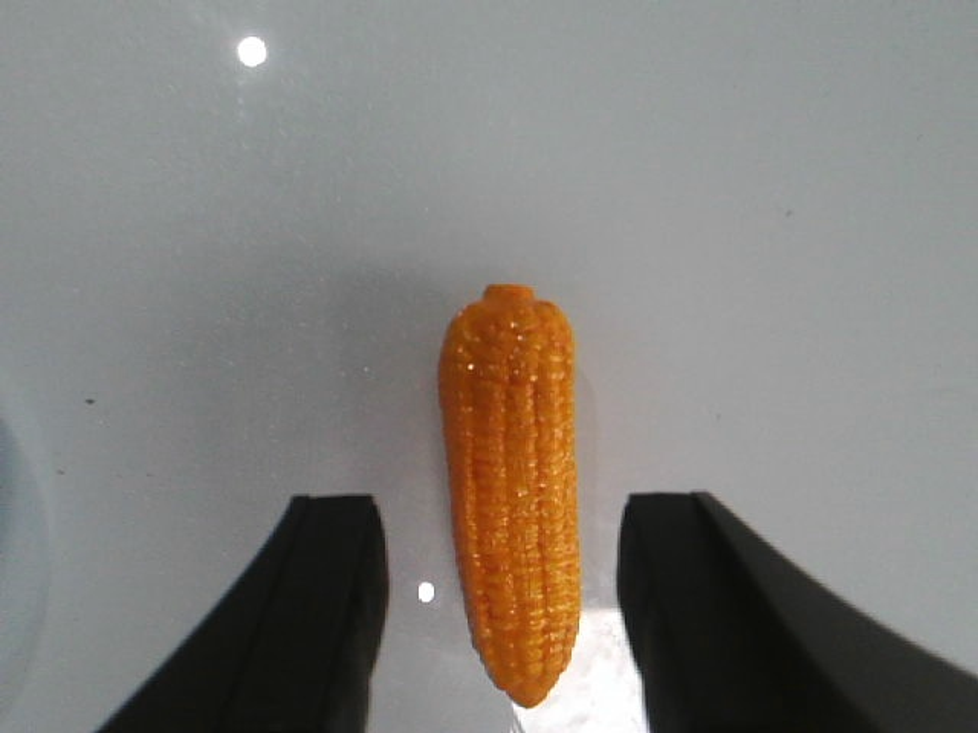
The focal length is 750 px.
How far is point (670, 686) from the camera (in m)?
0.086
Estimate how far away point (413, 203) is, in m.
0.289
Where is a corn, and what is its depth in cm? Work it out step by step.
Position in the image: (508, 351)
Edge pixels: (503, 284), (517, 702)
Span in the image = sqrt((517 - 503)^2 + (702 - 284)^2) = 418 px
Physical span: about 13.8 cm
Distance = focal length * physical span / span in the image = 750 * 13.8 / 418 = 24.8 cm
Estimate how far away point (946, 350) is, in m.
0.290
